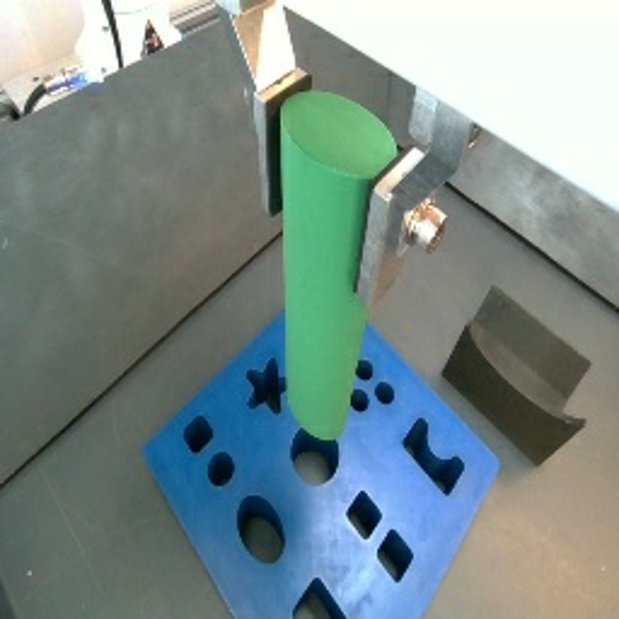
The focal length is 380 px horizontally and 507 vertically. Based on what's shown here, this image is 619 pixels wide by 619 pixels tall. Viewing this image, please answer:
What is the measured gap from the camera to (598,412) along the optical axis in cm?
42.4

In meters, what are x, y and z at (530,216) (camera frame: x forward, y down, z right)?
(0.530, -0.102, 0.323)

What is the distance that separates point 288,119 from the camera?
12.9 cm

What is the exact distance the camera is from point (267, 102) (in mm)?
132

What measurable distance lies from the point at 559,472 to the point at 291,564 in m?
0.293

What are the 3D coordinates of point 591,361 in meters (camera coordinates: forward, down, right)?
(0.455, 0.045, 0.351)

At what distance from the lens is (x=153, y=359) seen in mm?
426

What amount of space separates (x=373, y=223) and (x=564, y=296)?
50.3cm

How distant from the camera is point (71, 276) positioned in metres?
0.375

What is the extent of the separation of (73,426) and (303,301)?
0.338 meters

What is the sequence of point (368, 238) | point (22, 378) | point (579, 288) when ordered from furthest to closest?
point (579, 288) → point (22, 378) → point (368, 238)

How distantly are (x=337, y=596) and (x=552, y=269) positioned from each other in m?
0.451

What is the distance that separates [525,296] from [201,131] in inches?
17.39

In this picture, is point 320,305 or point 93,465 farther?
point 93,465

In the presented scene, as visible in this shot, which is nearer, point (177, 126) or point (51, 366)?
point (51, 366)

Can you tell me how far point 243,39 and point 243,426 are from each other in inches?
10.41

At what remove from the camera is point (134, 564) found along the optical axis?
33.0cm

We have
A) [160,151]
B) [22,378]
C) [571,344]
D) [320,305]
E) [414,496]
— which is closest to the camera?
[320,305]

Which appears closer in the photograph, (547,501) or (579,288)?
(547,501)

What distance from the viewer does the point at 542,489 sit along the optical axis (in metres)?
0.379

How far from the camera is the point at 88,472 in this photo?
1.194 ft

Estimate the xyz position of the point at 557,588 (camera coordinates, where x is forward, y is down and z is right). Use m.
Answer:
(0.338, 0.187, 0.230)

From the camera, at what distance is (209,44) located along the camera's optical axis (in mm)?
443
